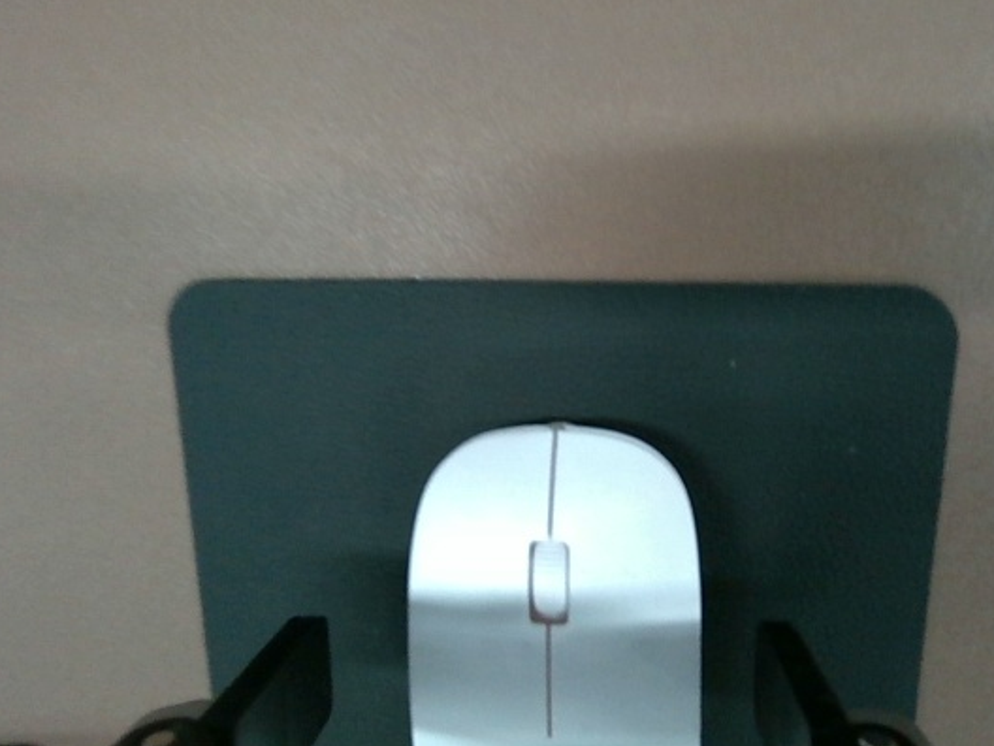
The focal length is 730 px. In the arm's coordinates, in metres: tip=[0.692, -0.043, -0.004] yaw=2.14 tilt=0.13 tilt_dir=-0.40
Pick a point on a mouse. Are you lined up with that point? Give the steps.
Mouse: at (554, 598)
Where the gripper would land: (541, 660)
Offset right in the image ≈ 0.006 m
Offset up in the image ≈ 0.025 m
Image right, in the arm's axes = (cos(yaw), sin(yaw)) = (cos(2.14), sin(2.14)) = (-0.539, 0.842)
Image up, in the arm's axes = (-sin(yaw), cos(yaw)) = (-0.842, -0.539)
Move = offset right × image right + offset up × image up = 0.006 × (-0.539, 0.842) + 0.025 × (-0.842, -0.539) = (-0.024, -0.008) m
Target = tip + move = (0.692, -0.043) + (-0.024, -0.008) = (0.668, -0.051) m
Distance to move = √((-0.024)² + (-0.008)²) = 0.025 m
Lined up (within 0.02 m)? 0.025 ≥ 0.02, so no
